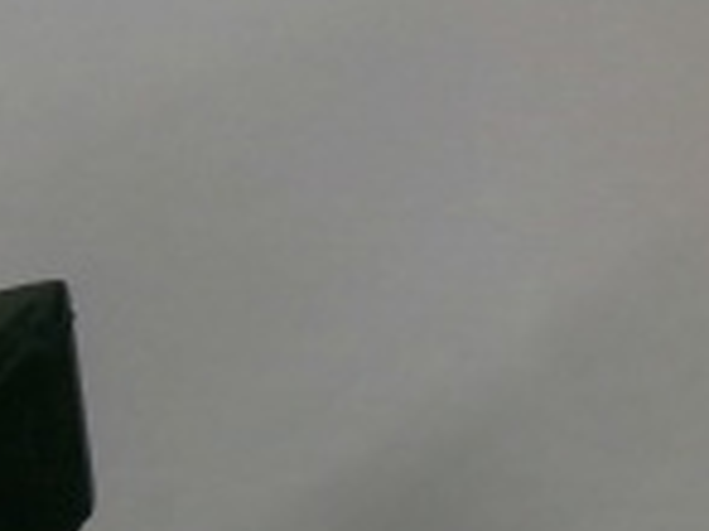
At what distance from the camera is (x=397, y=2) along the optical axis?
214 millimetres

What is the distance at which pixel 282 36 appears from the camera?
20.9 centimetres

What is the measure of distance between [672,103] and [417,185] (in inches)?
2.14

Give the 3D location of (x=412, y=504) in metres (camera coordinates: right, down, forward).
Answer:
(0.009, 0.036, 0.156)

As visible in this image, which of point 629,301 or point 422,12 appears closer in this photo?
point 629,301

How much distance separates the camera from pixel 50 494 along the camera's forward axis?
0.282 ft

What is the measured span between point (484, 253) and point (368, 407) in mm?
35

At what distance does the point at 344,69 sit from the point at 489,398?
0.074 metres

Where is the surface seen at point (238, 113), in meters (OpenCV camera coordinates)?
(-0.021, -0.028, 0.198)

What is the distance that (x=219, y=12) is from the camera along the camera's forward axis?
212mm

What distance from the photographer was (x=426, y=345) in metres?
0.171

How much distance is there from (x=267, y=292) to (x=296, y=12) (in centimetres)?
6.6

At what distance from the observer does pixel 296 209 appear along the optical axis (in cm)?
18.6

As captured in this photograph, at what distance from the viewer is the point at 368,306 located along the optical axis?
175mm

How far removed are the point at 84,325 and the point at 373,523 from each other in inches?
2.25

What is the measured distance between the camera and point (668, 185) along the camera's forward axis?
0.618ft

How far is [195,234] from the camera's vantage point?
0.183 m

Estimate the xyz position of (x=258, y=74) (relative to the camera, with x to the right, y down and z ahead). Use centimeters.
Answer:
(-1.8, -3.6, 20.3)
